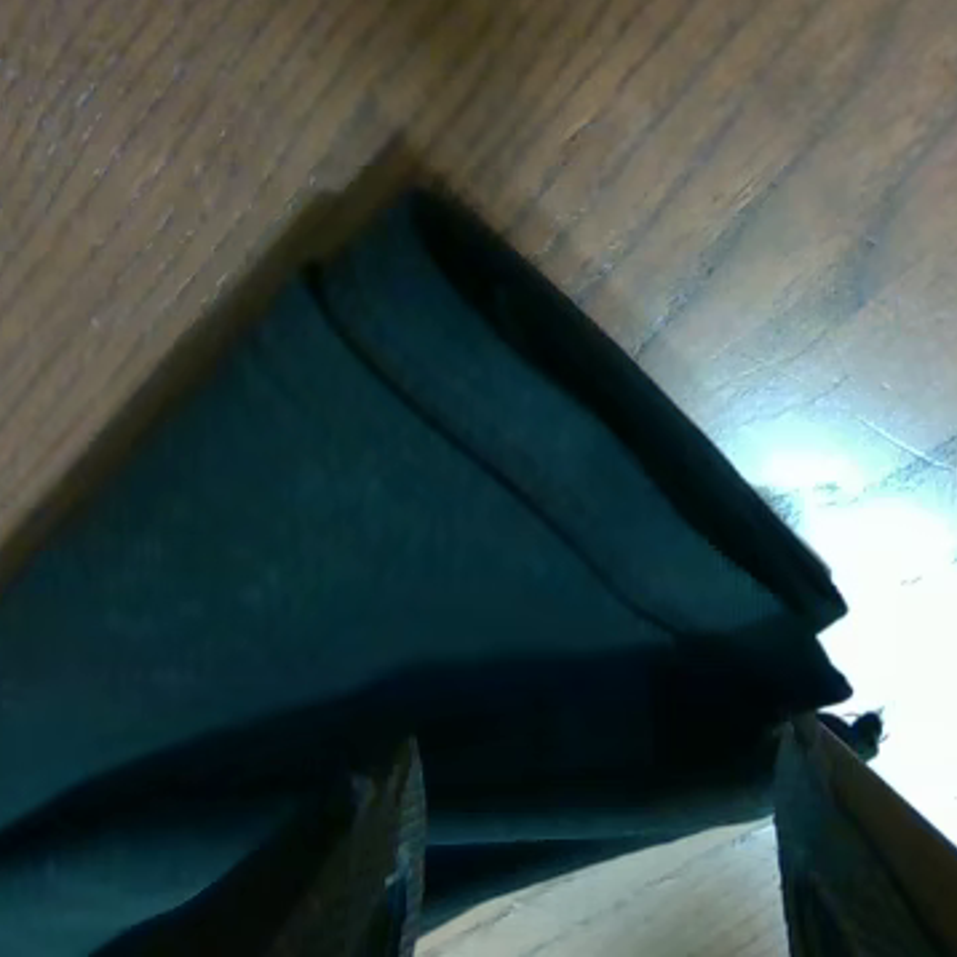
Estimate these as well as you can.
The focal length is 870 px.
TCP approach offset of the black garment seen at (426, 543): 8.0 centimeters
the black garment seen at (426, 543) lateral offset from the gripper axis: left: 3.4 centimeters
